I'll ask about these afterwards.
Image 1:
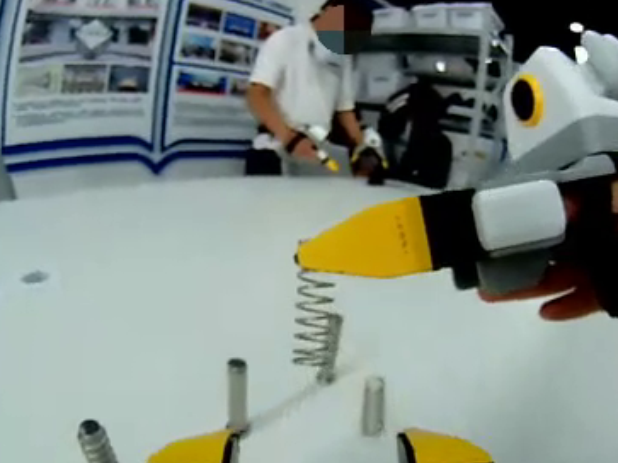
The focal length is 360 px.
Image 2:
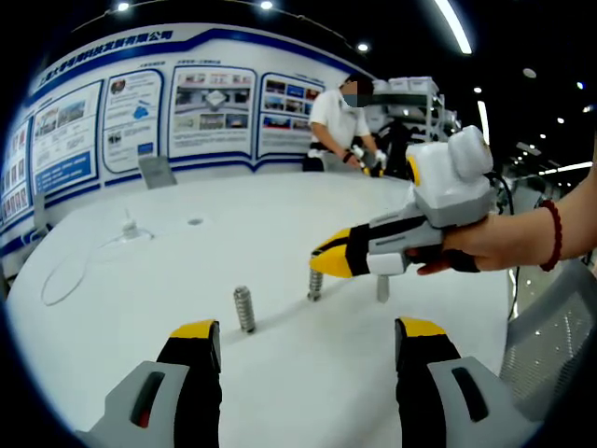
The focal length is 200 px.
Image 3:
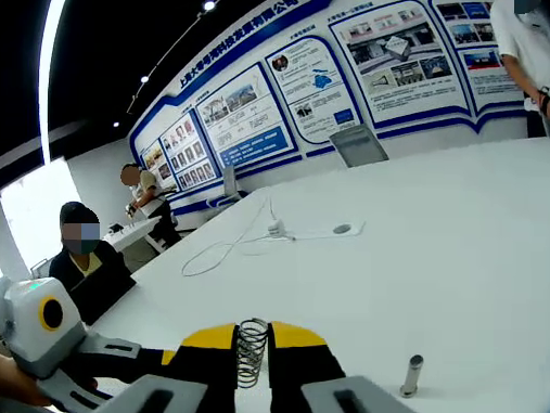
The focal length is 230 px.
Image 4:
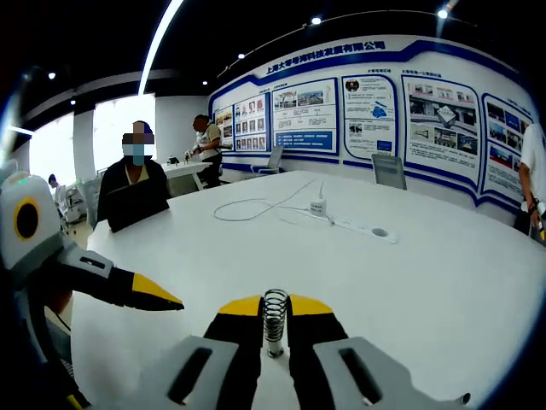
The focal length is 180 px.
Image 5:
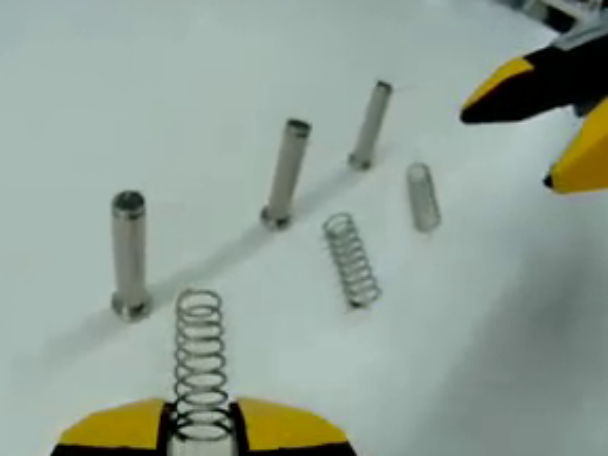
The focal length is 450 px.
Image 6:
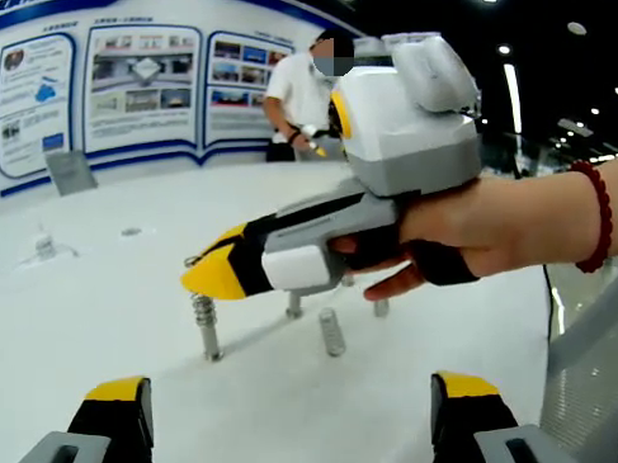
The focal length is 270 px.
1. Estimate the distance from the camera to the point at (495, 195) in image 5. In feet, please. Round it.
Around 1 foot.
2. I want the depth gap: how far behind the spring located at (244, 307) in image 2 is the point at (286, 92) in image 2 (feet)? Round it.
Around 6 feet.
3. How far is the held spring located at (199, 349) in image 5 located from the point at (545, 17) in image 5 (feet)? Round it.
Around 17 feet.
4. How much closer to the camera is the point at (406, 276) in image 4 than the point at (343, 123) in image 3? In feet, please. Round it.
6 feet.
